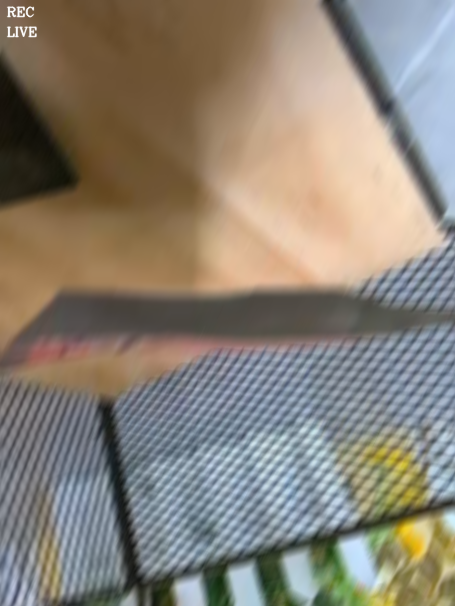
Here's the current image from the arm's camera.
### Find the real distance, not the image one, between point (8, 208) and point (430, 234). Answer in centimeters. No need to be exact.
12 cm.

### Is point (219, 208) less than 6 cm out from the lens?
No.

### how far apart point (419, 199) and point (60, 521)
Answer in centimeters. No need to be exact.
16 cm.

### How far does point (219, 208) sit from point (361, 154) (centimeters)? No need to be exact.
4 cm.

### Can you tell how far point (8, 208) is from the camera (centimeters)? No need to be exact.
13 cm.

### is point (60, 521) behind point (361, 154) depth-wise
Yes.

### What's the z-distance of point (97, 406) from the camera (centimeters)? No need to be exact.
25 cm.

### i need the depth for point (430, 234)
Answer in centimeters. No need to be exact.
18 cm.

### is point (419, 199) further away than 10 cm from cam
Yes.

